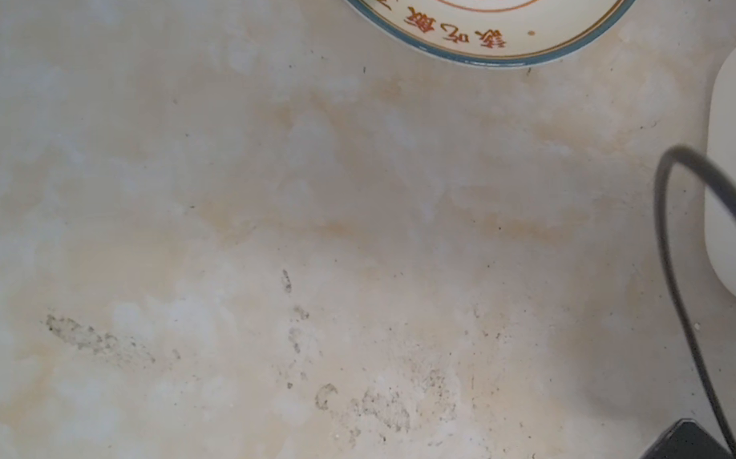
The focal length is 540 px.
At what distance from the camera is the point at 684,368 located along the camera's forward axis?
0.27 m

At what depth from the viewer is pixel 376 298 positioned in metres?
0.27

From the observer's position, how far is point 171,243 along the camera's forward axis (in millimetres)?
267

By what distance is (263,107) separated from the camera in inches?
11.04

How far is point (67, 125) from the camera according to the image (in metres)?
0.28

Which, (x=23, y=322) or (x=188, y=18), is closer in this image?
(x=23, y=322)

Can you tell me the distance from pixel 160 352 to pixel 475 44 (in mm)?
206

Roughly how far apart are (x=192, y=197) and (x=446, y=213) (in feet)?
0.40

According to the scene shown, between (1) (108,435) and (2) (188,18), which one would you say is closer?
(1) (108,435)

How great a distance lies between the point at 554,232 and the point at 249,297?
157 mm

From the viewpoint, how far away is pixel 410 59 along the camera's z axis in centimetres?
28.8

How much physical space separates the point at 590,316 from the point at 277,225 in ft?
0.54

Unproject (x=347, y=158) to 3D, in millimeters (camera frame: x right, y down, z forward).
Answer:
(-8, -31, 278)

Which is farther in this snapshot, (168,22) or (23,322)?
(168,22)

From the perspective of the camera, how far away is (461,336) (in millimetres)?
264

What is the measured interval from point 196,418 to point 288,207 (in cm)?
10.3

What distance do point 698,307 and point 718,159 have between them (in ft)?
0.24

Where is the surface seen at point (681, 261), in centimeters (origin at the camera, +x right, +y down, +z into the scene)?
(17.1, 1.6, 27.5)

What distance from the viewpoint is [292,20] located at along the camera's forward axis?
28.9 centimetres

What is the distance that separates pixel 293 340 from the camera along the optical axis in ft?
0.85

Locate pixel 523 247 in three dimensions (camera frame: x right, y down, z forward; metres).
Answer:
(0.082, 0.009, 0.273)
